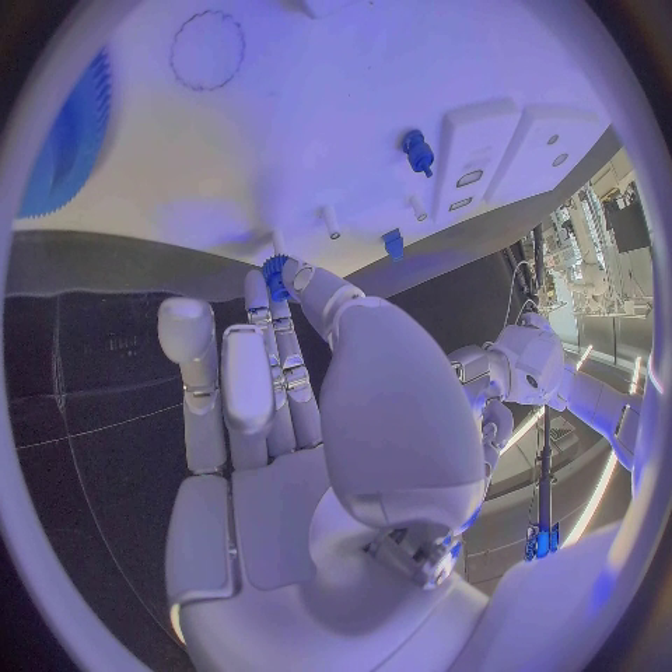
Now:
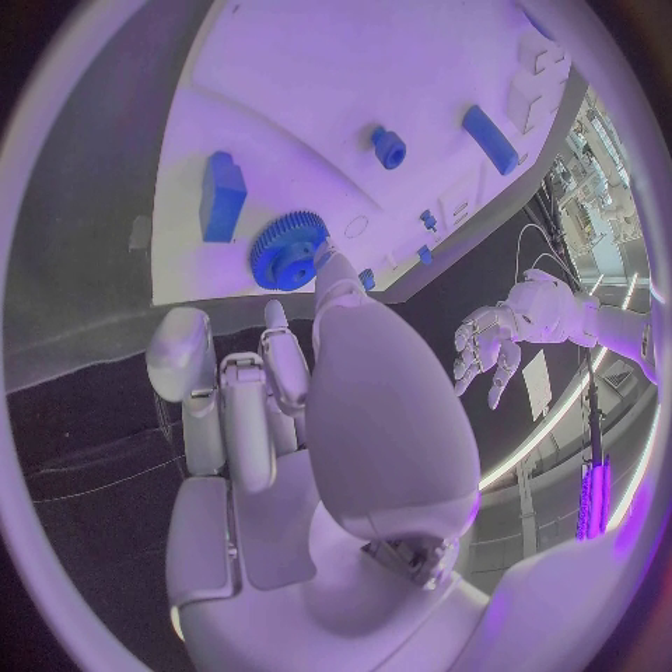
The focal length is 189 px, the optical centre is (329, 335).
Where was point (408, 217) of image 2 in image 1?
[376, 119]
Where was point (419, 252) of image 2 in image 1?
[386, 240]
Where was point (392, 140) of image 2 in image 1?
moved
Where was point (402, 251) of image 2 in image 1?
[357, 218]
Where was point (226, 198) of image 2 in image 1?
moved
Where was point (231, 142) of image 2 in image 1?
moved
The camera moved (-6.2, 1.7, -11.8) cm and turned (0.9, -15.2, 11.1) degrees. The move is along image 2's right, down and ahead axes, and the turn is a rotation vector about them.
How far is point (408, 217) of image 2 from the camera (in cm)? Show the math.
In image 1: (376, 119)
Lens distortion: too large to triangulate
Estimated depth ≈ 17.9 cm
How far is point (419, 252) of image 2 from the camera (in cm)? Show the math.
In image 1: (386, 240)
Lens distortion: too large to triangulate
Estimated depth ≈ 28.3 cm
